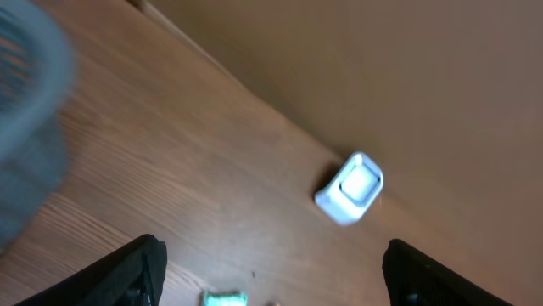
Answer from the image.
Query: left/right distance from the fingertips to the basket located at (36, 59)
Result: 18.4 cm left.
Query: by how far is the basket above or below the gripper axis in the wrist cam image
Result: 4.4 cm up.
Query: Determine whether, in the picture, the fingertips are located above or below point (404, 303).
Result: Above.
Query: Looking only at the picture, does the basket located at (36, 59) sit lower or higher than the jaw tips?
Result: Higher.
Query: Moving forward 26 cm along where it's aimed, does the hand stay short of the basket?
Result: No.
